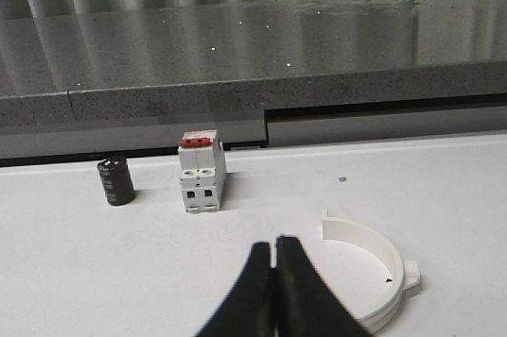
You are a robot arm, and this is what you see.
If this picture were rotated 180 degrees, would the dark cylinder at (117, 185) end up to the left or right of the white breaker at (201, 150)? Right
Scanning the photo from its left edge to its right, does the centre come after or before the dark cylinder at (117, 185)? After
